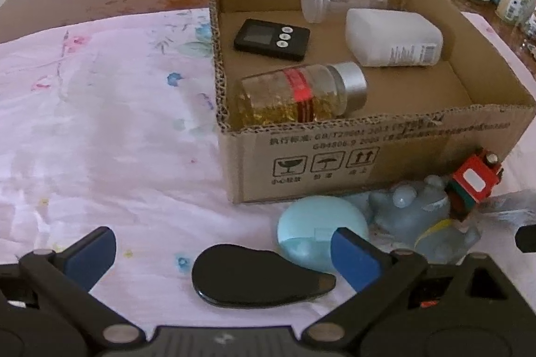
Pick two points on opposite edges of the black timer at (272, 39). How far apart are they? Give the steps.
Real size ≈ 6.9 cm
Opposite edges: (237, 33), (307, 45)
Size in the image = √((307 − 237)² + (45 − 33)²) = 71 px
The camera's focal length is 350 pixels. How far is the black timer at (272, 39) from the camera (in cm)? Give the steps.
Distance from the camera = focal length × real size ÷ size in the image = 350 × 6.9 ÷ 71 = 34.0 cm
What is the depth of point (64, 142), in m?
0.275
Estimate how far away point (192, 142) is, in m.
0.274
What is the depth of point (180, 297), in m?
0.200
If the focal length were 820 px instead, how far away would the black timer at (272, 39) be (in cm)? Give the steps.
Distance from the camera = focal length × real size ÷ size in the image = 820 × 6.9 ÷ 71 = 79.7 cm
